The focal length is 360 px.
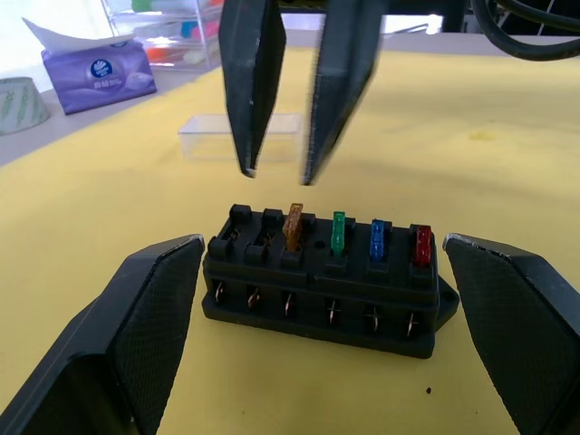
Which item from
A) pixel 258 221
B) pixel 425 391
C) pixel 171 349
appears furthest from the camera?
pixel 258 221

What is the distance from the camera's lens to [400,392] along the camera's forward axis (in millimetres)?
124

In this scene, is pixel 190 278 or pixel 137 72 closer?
pixel 190 278

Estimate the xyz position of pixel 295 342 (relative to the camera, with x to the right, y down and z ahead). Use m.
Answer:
(0.002, 0.051, 0.144)

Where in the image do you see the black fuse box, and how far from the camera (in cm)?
(322, 285), 13.6 cm

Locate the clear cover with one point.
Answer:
[208, 140]

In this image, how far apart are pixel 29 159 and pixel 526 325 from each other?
365mm

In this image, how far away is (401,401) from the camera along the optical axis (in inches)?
4.77

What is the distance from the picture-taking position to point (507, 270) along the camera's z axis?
75mm

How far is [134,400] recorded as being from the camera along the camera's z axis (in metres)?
0.061

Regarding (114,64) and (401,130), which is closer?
(401,130)

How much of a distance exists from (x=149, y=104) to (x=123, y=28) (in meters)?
0.262

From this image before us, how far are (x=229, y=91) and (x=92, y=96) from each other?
0.432 meters

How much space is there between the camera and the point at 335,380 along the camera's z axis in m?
0.129

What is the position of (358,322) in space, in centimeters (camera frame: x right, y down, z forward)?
(2.6, 4.1, 13.8)

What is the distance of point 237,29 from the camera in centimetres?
10.0

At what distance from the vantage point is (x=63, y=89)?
42.4cm

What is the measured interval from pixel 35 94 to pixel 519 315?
1.719 feet

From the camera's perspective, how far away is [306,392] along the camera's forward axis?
126mm
